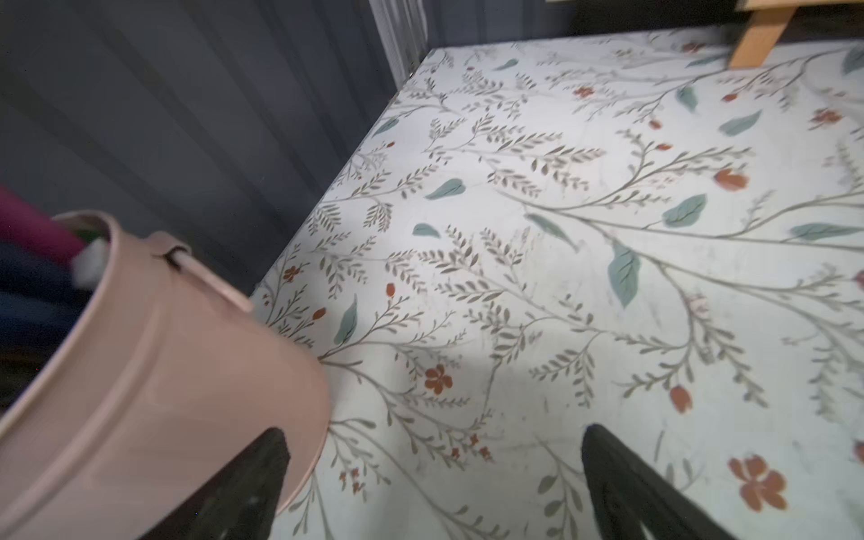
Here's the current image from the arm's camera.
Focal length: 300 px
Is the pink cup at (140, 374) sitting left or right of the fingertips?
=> Left.
